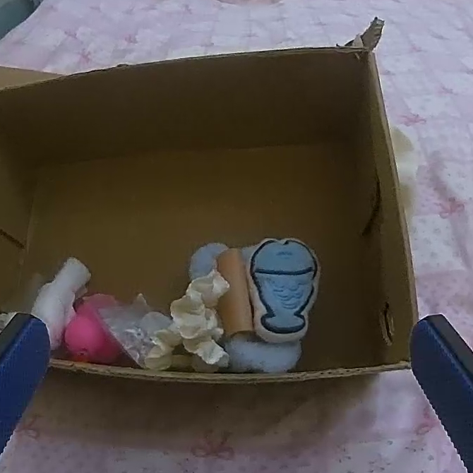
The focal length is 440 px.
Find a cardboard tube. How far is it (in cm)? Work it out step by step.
Position in the image: (234, 310)
Edges: (226, 250), (237, 333)
Apparent size = sqrt((237 - 226)^2 + (333 - 250)^2) = 84 px
True size ≈ 5.0 cm
Depth = focal length * true size / apparent size = 440 * 5.0 / 84 = 26.2 cm
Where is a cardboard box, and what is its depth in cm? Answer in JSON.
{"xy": [121, 169], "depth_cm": 35.3}
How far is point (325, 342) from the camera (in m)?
0.264
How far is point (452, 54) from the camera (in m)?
0.571
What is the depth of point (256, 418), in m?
0.236
